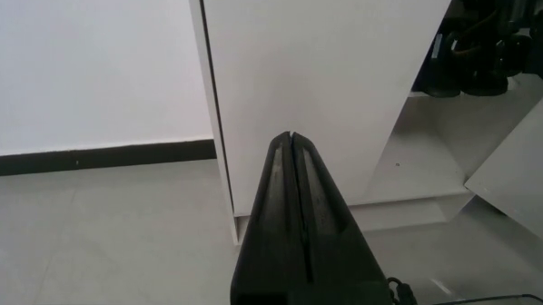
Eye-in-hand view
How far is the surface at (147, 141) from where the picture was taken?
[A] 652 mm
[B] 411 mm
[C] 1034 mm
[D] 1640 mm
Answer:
A
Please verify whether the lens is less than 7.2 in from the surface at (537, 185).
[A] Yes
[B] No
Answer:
B
